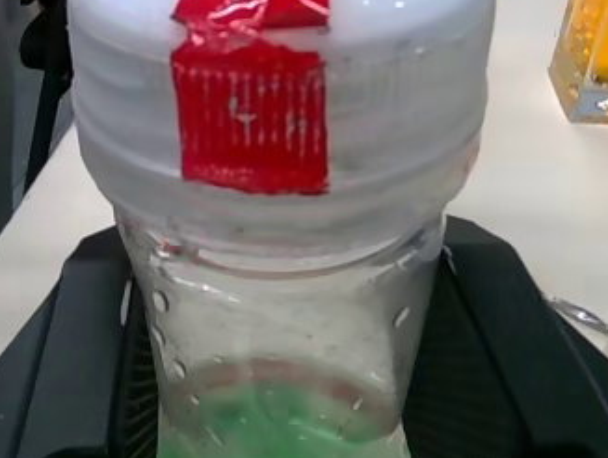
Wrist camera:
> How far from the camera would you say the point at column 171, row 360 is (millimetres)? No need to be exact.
77 mm.
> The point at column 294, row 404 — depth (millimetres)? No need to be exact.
79 mm.
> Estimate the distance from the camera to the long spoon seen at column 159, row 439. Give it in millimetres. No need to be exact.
I can't answer that: there isn't a long spoon in the photo.
